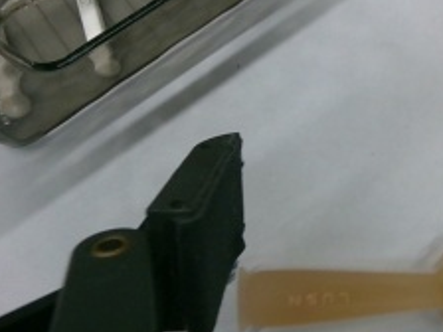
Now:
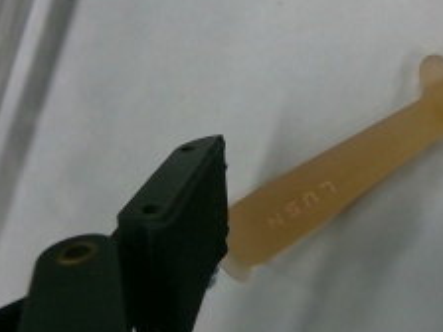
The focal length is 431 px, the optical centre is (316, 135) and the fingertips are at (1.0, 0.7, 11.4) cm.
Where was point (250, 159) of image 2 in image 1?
[290, 242]
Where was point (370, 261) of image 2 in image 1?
out of view
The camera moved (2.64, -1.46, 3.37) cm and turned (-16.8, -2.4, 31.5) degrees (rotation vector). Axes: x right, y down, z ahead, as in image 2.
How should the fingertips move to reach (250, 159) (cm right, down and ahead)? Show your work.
Match in image 1: (290, 242)
Lens distortion: small
With the camera's turn undone = (290, 242) rotated by (16.8, 2.4, -31.5) degrees = (332, 113)
Disparity in x = 332 - 250 = 82 px
Pixels from centre = 332 - 316 = 16 px
Depth = (focal length * move right - pixels from centre * move ahead) / disparity = (431 * 2.64 - 16 * 3.37) / 82 = (1137.84 - 53.92) / 82 = 1083.92 / 82 = 13.2 cm
Right of the camera = (x - centre x) * depth / focal length = (250 - 316) * 13.2 / 431 = -2.0 cm
Down from the camera = (y - centre y) * depth / focal length = (159 - 135) * 13.2 / 431 = 0.7 cm
From the fingertips = (right, down, depth) - fingertips = (-2.0, 0.7, 13.2) - (1.0, 0.7, 11.4) = (-3.0, 0.0, 1.8) cm
Is that point where the fingertips would close? no
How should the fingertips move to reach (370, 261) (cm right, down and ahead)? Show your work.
Match in image 1: out of view, so can't triangulate
Depth by eye: about 12.5 cm
Right of the camera = (x - centre x) * depth / focal length = (370 - 316) * 12.5 / 431 = 1.6 cm
Down from the camera = (y - centre y) * depth / focal length = (261 - 135) * 12.5 / 431 = 3.7 cm
From the fingertips = (right, down, depth) - fingertips = (1.6, 3.7, 12.5) - (1.0, 0.7, 11.4) = (0.6, 3.0, 1.1) cm
Is that point where the fingertips would close? no
